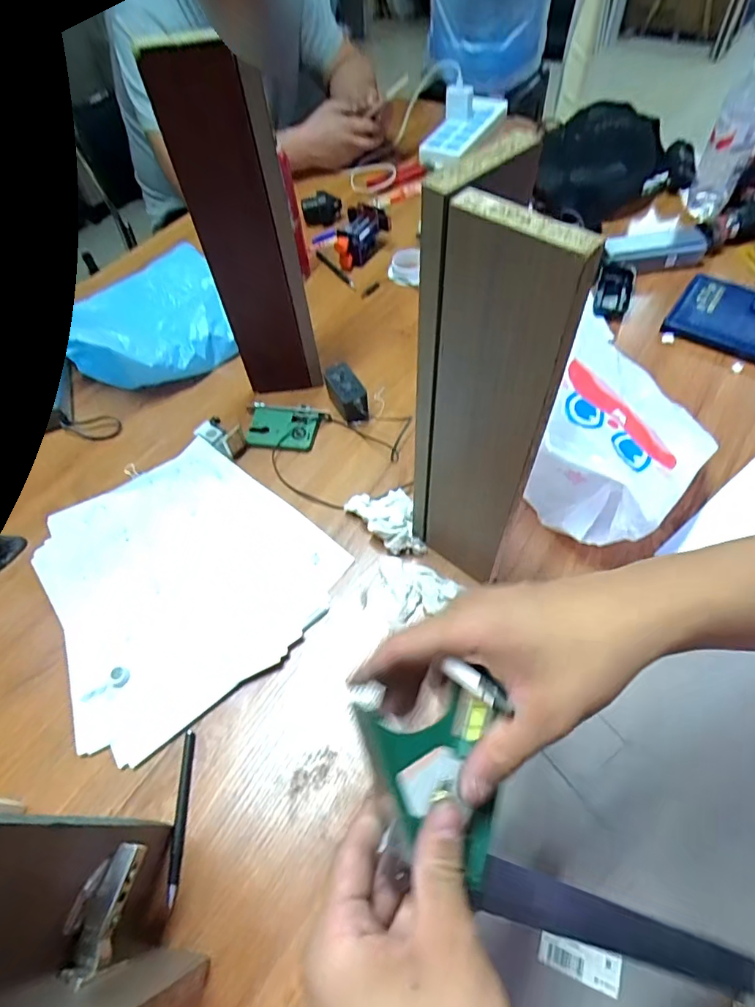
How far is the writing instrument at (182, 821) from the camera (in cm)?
47.3
